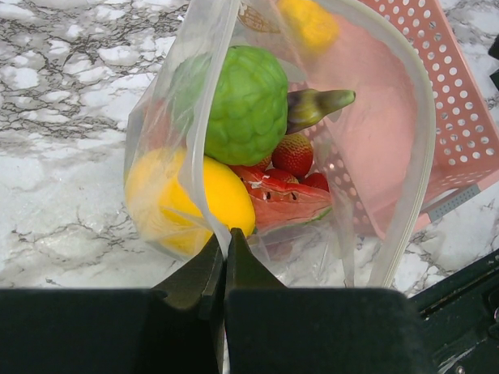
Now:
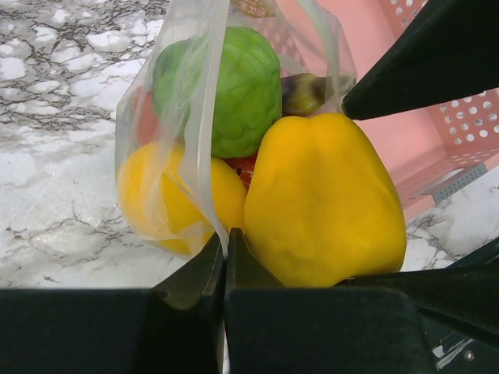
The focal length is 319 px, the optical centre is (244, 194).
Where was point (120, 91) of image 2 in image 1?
[128, 103]
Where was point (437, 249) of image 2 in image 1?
[429, 264]
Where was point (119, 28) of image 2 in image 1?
[129, 44]
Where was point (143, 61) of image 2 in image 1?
[152, 75]
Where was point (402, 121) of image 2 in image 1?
[396, 140]
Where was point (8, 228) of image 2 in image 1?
[13, 231]
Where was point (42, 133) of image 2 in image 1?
[51, 141]
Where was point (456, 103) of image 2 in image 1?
[450, 126]
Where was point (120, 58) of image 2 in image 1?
[129, 72]
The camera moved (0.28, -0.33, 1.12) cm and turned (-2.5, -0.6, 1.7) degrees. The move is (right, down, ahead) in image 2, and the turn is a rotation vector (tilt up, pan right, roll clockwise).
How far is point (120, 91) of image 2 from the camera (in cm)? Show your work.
Match in image 1: (128, 103)
Lens distortion: small
Without the rotation = (128, 103) rotated by (2.5, 0.6, -1.7) degrees = (127, 92)
Parallax in x = 127 - 120 = 7 px, too small to triangulate
Estimated depth: about 31.0 cm
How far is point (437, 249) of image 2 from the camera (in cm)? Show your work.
Match in image 1: (429, 264)
Lens distortion: small
Without the rotation = (429, 264) rotated by (2.5, 0.6, -1.7) degrees = (434, 244)
Parallax in y = 244 - 249 = -5 px, too small to triangulate
Estimated depth: about 39.6 cm
